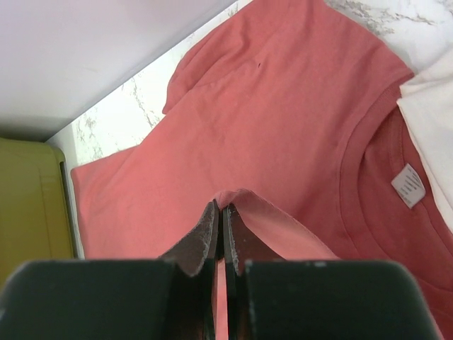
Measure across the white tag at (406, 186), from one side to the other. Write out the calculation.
Real span ≈ 2.2 cm
Edges: (398, 194), (419, 177)
Span in the image = √((419 - 398)² + (194 - 177)²) = 27 px
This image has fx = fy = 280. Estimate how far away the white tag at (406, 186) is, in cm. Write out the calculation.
Depth = focal length · real span / span in the image = 280 · 2.2 / 27 = 22.8 cm
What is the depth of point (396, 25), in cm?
24.5
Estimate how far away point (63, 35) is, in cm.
35.4
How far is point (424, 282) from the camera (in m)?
0.236
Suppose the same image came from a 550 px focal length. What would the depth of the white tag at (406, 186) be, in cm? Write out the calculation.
Depth = focal length · real span / span in the image = 550 · 2.2 / 27 = 44.8 cm
